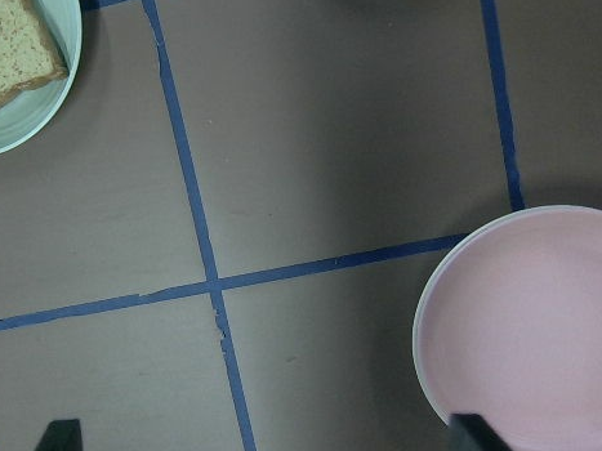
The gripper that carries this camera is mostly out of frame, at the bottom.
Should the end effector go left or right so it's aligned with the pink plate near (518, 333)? right
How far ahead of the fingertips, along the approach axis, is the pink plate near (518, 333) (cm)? 29.7
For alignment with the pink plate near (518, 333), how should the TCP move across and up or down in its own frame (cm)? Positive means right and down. [22.0, 6.6]
